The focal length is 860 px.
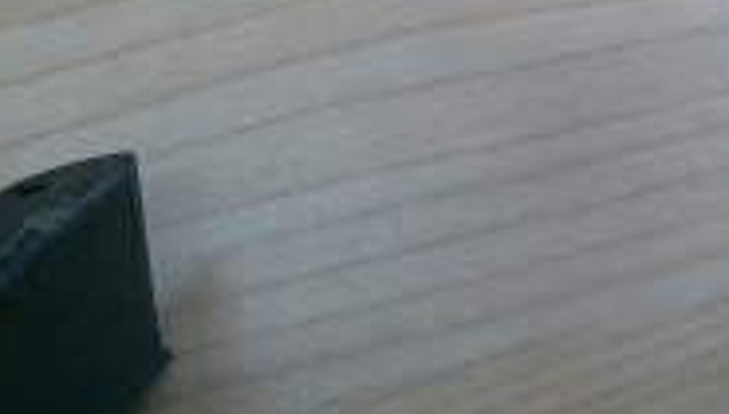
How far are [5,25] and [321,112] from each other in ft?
0.147

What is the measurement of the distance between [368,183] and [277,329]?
2.0 centimetres

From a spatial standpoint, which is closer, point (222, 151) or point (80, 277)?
point (80, 277)

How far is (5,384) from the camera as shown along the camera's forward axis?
0.225ft

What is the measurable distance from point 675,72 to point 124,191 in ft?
0.224

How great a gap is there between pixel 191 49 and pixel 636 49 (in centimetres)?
5.8

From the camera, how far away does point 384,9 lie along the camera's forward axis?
114mm

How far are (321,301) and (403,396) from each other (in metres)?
0.015

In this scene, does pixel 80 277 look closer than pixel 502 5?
Yes

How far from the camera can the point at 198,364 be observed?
0.327 feet

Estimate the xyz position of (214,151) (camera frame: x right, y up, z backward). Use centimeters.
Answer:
(-1.8, 0.7, -10.9)

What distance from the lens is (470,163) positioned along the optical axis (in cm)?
10.5

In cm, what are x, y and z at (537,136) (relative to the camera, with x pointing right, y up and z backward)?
(2.2, 0.9, -10.5)

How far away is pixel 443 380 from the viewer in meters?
0.096

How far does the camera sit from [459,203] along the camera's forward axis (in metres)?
0.103

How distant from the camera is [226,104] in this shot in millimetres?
111

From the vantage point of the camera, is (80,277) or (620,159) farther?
(620,159)

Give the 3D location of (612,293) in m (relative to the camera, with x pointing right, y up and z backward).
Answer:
(0.029, -0.010, -0.097)

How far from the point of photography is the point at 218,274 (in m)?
0.103

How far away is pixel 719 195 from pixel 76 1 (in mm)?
88

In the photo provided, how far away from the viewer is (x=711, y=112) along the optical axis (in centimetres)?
10.3
